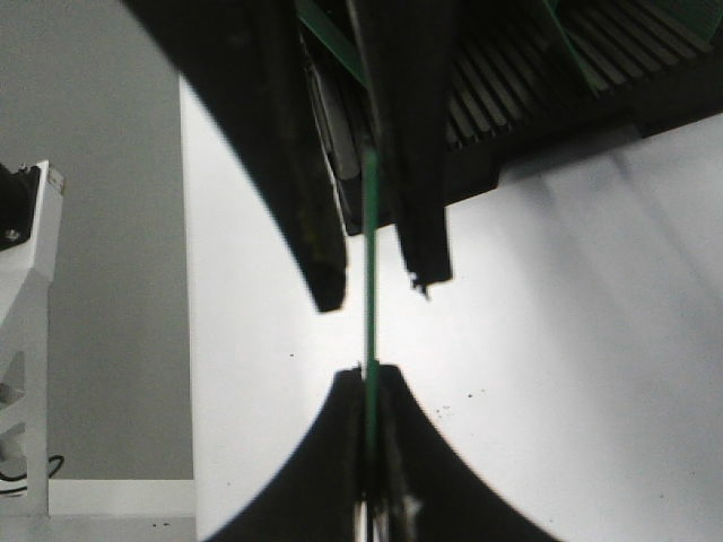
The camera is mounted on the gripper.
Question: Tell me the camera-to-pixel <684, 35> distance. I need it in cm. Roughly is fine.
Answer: 31

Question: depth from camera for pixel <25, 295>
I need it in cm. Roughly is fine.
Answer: 36

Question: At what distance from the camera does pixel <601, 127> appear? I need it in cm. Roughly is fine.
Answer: 31

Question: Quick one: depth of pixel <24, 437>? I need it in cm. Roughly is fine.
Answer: 35

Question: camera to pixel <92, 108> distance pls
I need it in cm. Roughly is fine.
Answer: 172

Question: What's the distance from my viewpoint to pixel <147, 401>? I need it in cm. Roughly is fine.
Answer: 111

